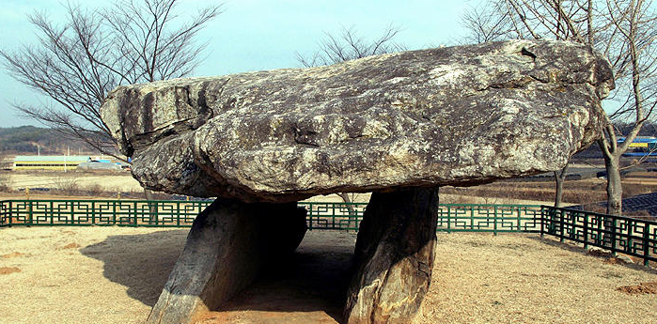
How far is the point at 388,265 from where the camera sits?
6217mm

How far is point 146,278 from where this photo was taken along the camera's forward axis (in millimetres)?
8308

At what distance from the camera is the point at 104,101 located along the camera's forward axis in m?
7.10

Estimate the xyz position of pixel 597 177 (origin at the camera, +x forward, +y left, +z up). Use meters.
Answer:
(30.43, -14.76, -0.83)

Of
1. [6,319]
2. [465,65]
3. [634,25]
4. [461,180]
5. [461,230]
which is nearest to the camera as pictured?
[461,180]

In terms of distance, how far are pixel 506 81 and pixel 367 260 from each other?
2652 millimetres

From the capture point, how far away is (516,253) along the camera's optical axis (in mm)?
10422

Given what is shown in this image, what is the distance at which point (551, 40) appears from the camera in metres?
5.37

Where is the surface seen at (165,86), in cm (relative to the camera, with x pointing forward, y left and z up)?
(679, 204, 94)

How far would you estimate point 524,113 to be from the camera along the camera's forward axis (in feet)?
14.4

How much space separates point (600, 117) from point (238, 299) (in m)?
4.69

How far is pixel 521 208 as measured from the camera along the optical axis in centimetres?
1385

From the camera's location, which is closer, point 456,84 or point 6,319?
point 456,84

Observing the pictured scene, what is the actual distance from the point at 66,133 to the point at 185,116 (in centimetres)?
1167

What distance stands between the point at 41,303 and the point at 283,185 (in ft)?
14.1

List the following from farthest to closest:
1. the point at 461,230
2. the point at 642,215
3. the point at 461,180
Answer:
the point at 642,215
the point at 461,230
the point at 461,180

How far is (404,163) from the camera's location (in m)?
4.33

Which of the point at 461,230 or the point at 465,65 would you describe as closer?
the point at 465,65

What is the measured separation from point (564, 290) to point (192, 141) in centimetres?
532

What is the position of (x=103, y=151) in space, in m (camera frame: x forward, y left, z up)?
(14.88, 6.21, 0.29)

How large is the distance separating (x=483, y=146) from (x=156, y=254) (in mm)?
7607

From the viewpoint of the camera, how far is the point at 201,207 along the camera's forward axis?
14721mm

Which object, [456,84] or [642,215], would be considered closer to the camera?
[456,84]
